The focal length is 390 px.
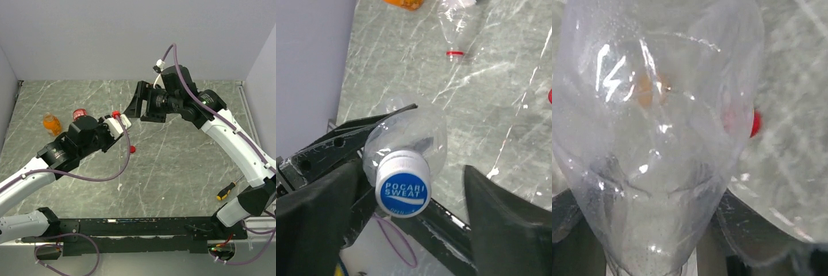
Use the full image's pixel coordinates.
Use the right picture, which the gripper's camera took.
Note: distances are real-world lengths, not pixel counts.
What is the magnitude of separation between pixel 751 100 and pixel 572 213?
31.2 centimetres

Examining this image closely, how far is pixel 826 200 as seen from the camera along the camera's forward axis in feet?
1.145

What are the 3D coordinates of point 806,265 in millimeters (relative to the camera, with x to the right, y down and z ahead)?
(12, 13, 40)

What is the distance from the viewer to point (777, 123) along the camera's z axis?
37.6 centimetres

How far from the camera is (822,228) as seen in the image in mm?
345

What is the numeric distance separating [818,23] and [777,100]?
0.087 meters

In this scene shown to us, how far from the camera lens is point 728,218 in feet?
0.302

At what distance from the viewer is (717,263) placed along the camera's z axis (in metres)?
0.081

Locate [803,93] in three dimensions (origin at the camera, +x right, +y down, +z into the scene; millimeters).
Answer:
(109, -43, 374)

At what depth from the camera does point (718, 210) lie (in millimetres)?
99

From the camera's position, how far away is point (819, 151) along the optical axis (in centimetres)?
35.9

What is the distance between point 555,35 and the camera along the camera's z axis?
1.610ft

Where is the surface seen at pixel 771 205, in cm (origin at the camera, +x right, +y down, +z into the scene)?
(7.5, 6.2, 36.3)

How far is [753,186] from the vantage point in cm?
37.1
